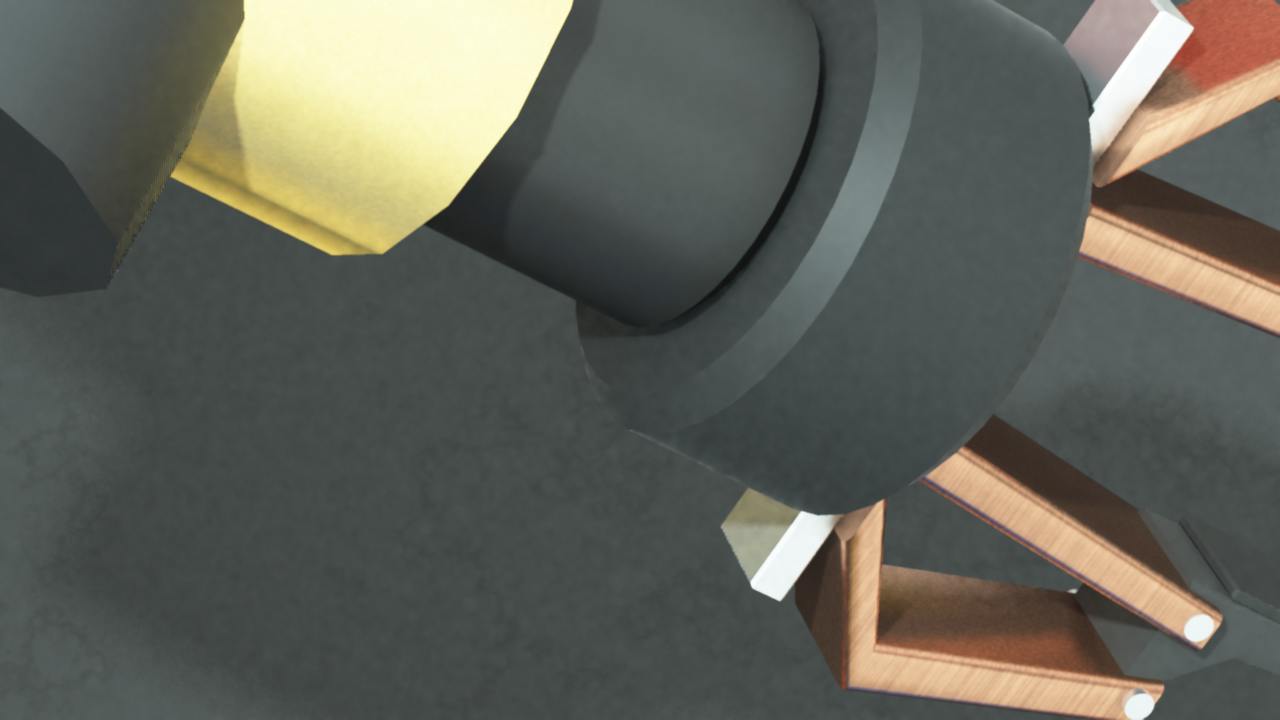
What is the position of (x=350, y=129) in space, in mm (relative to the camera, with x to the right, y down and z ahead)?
(-36, -29, 536)

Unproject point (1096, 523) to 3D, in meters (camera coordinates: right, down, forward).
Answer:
(0.066, 0.024, 0.623)

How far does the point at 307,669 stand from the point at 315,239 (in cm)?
32.0

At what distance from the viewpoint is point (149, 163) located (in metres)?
0.51

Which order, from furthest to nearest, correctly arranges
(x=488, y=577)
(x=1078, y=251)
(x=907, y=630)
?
1. (x=488, y=577)
2. (x=907, y=630)
3. (x=1078, y=251)

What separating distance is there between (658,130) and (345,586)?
0.34 m

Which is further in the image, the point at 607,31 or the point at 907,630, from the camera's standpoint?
the point at 907,630

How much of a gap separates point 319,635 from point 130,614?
0.127 ft

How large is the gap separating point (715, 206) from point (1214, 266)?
0.08m

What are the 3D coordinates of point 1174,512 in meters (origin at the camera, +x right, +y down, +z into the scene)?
(0.110, 0.031, 0.884)

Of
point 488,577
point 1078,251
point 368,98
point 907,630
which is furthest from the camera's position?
point 488,577

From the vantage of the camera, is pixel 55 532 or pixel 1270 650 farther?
pixel 55 532

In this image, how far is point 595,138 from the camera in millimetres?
554

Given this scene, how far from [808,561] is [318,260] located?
0.31m

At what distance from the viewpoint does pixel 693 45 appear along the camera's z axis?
1.833 ft

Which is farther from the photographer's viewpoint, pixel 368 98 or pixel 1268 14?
pixel 1268 14

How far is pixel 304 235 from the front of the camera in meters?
0.56

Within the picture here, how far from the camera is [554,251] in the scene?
566mm

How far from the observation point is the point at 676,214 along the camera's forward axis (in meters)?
0.56

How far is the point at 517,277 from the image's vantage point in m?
0.90

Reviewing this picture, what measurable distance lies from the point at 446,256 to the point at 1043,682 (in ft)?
0.99

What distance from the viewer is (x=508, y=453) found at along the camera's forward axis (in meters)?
0.89

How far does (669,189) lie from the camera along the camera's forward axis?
1.837 feet
